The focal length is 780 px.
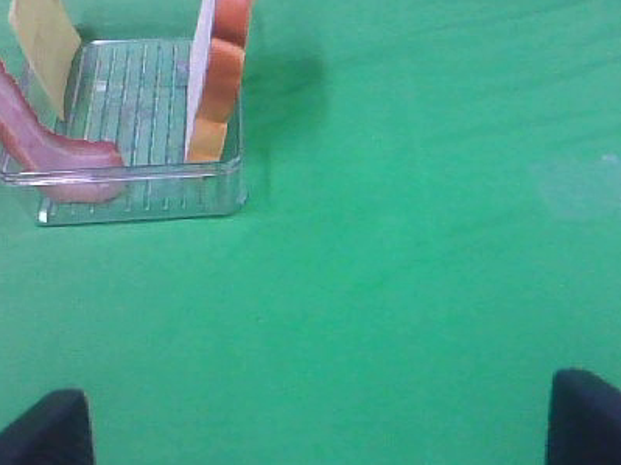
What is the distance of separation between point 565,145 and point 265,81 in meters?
0.203

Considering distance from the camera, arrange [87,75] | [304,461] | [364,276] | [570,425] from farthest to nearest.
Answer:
[87,75] > [364,276] > [304,461] > [570,425]

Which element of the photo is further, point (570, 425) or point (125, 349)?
point (125, 349)

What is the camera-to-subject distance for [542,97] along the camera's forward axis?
52.3cm

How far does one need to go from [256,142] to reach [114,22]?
167 millimetres

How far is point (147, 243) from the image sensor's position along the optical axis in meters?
0.447

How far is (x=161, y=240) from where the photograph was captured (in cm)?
44.9

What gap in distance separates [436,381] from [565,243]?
0.120m

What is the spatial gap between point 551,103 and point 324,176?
6.49 inches

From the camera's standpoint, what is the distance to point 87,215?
45.8cm

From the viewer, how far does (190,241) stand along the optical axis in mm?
448

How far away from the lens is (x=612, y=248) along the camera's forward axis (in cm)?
44.2

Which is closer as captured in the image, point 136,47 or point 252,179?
point 252,179

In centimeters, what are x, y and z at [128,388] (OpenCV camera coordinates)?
(-9.1, 7.8, 38.9)

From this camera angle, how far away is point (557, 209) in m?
0.461

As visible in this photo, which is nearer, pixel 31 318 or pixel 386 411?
pixel 386 411

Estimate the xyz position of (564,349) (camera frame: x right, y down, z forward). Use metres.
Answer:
(0.130, 0.060, 0.400)

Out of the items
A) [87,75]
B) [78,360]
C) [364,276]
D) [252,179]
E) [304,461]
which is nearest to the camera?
[304,461]

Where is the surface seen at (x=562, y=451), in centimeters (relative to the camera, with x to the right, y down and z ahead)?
(3.7, 3.2, 11.4)

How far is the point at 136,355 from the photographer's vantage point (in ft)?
1.314

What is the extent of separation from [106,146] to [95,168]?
0.080ft

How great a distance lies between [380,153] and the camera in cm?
49.2

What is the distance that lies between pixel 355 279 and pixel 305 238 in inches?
1.58
